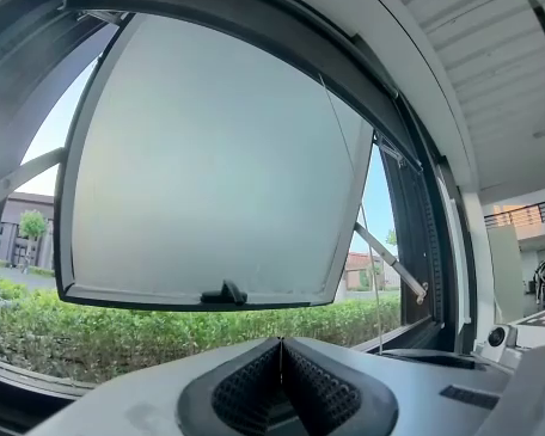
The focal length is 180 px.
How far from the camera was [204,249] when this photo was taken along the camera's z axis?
406 millimetres

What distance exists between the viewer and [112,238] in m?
0.310

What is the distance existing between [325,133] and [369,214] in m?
0.300

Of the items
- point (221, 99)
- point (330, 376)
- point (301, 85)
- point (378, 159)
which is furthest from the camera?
point (378, 159)

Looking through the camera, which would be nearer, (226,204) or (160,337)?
(226,204)

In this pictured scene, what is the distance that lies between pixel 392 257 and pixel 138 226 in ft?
2.127

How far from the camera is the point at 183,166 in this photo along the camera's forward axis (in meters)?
0.376

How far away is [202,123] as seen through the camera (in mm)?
387

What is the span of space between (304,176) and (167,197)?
36.1 cm

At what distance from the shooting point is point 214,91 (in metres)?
0.390

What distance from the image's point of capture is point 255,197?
1.511ft

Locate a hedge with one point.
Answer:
[106,333]

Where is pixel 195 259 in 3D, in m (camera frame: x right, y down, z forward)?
(-0.181, 0.094, 0.395)

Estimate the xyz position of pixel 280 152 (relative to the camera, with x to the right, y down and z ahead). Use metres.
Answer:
(0.020, -0.178, 0.484)

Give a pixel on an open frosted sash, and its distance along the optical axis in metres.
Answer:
[214,160], 0.408 metres

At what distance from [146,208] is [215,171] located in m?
0.172

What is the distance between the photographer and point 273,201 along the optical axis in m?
0.485

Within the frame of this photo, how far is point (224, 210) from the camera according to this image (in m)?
0.426

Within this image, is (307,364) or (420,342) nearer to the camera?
(307,364)
